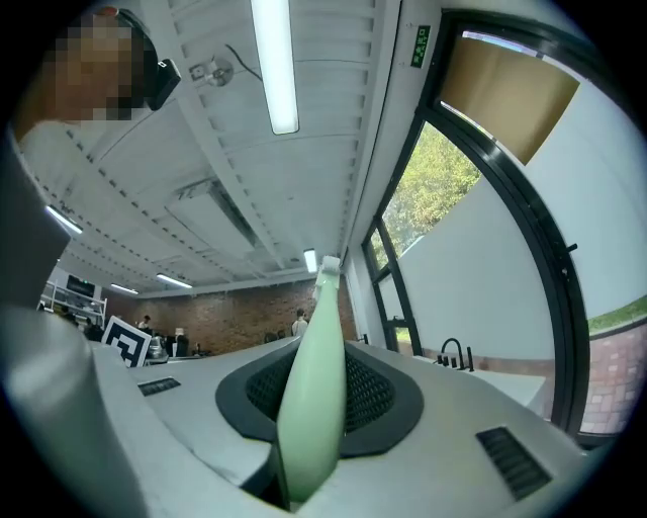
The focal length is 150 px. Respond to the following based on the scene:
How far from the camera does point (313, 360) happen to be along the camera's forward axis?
7.7cm

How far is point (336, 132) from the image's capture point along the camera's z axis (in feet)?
5.756

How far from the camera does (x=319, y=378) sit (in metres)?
0.068

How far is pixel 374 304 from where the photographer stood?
3638 millimetres

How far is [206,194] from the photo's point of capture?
1859 millimetres

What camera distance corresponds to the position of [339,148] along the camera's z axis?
1.999 metres

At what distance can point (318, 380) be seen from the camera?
0.220 ft

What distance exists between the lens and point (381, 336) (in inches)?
129.68

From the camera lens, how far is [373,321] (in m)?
3.461
